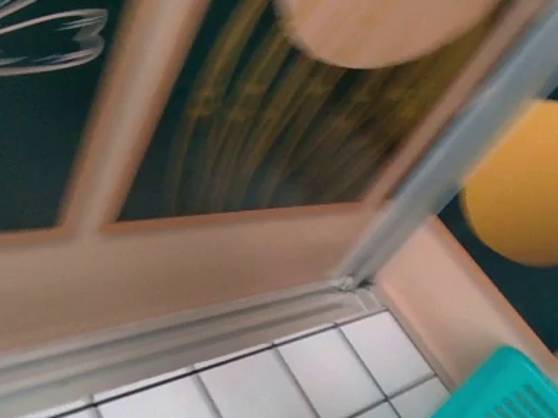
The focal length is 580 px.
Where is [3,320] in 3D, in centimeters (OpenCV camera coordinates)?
(-21.2, 8.5, 43.5)

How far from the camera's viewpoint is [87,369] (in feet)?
1.528

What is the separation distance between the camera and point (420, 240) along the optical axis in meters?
0.731

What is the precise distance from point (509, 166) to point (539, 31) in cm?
14.3

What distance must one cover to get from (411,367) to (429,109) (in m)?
0.302

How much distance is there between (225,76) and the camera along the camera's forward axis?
0.401m

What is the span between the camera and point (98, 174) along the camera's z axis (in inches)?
15.77

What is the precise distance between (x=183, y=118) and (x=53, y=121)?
92 mm

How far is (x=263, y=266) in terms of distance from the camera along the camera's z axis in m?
0.650

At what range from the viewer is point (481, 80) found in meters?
0.599

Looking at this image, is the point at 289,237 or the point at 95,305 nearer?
the point at 95,305

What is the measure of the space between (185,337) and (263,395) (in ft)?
0.308

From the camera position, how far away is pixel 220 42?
377 mm

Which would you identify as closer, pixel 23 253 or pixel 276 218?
pixel 23 253

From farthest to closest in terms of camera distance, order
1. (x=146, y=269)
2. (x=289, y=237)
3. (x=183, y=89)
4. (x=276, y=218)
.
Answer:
(x=289, y=237)
(x=276, y=218)
(x=146, y=269)
(x=183, y=89)

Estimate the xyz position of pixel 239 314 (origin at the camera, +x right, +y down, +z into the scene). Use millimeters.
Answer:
(-43, 113, 609)

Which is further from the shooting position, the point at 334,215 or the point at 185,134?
the point at 334,215

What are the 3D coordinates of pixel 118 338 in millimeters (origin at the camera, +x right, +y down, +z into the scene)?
(-142, 115, 500)

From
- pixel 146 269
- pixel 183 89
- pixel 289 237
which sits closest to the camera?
pixel 183 89

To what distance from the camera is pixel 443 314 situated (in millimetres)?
714

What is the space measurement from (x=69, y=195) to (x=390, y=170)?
0.362 meters

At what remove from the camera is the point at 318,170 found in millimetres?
561

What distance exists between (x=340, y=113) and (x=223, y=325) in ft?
0.787
